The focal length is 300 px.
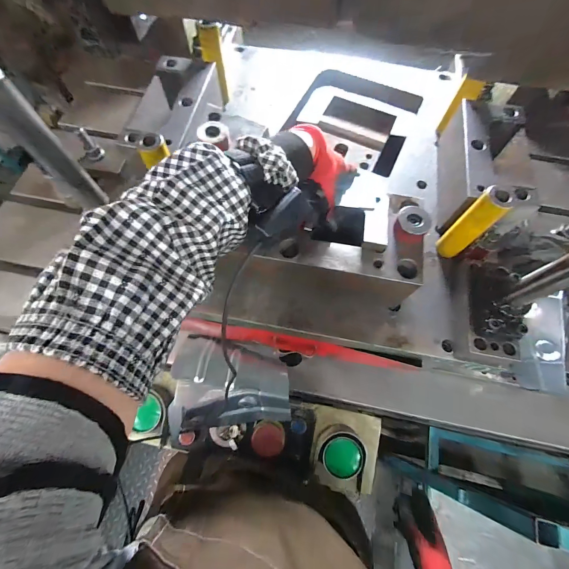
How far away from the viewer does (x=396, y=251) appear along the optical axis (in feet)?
1.35

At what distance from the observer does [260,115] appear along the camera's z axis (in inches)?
25.03

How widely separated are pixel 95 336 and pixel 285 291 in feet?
1.13

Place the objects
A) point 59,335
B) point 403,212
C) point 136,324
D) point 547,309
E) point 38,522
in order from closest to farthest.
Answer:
1. point 38,522
2. point 59,335
3. point 136,324
4. point 403,212
5. point 547,309

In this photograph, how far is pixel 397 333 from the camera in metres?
0.46

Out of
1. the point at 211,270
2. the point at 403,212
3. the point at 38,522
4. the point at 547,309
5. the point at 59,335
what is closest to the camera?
the point at 38,522

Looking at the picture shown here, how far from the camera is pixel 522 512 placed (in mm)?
620

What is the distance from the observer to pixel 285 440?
538mm

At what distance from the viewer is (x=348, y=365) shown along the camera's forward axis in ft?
1.93

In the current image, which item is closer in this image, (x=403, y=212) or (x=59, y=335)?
(x=59, y=335)

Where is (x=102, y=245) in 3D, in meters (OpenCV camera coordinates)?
(-0.121, -0.026, 0.197)

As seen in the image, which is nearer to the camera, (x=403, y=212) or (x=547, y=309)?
(x=403, y=212)

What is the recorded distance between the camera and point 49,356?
0.16 m

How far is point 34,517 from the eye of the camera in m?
0.12

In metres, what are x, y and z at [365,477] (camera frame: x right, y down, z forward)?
(0.146, 0.346, 0.529)

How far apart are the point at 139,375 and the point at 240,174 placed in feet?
0.63

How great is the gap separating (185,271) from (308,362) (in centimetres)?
40.6

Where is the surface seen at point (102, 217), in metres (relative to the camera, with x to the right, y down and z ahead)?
(-0.124, -0.046, 0.202)

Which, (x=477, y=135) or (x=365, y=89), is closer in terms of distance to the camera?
(x=477, y=135)

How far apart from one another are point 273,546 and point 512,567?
105.1 cm

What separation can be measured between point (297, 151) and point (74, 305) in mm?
255

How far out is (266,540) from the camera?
0.23 meters

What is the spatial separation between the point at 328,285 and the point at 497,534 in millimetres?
963
